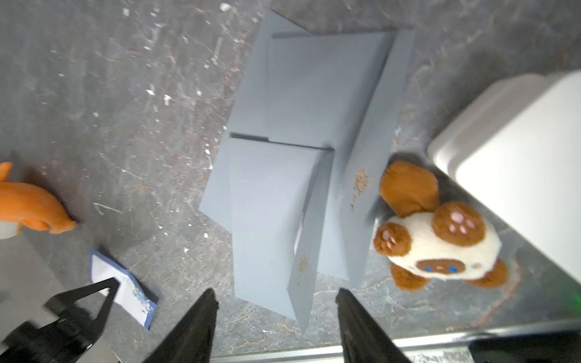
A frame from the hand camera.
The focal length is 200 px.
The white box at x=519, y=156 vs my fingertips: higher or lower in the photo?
higher
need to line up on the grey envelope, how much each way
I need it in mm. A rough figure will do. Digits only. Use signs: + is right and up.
(+15, +72)
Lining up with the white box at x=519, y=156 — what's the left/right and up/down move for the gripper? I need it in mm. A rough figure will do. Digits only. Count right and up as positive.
(+132, +49)
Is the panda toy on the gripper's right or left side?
right
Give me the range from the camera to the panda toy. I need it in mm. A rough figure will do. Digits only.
149
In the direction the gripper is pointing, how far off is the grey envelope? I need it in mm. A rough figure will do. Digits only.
134
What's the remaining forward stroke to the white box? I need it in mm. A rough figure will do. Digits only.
45
